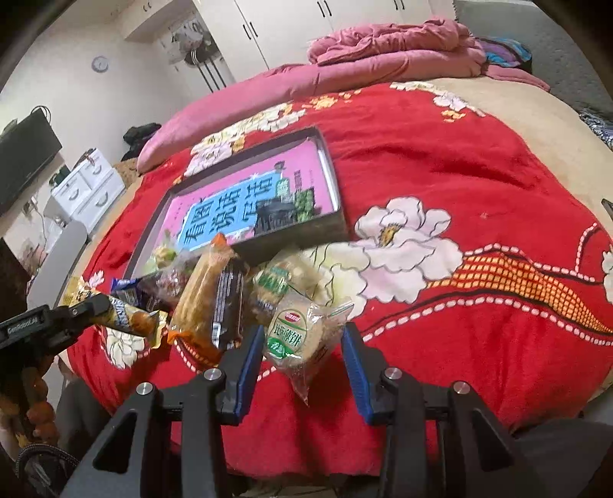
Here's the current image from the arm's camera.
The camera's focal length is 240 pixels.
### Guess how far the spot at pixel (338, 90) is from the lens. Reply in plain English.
I'd estimate 56.0 cm.

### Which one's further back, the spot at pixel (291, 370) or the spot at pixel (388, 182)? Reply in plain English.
The spot at pixel (388, 182) is the more distant one.

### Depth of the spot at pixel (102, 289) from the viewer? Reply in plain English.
33.4 cm, roughly.

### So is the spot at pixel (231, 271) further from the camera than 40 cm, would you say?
No

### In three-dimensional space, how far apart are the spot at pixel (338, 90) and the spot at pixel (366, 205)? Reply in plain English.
They're about 58.7 cm apart.

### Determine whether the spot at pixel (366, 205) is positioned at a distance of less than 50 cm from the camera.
Yes

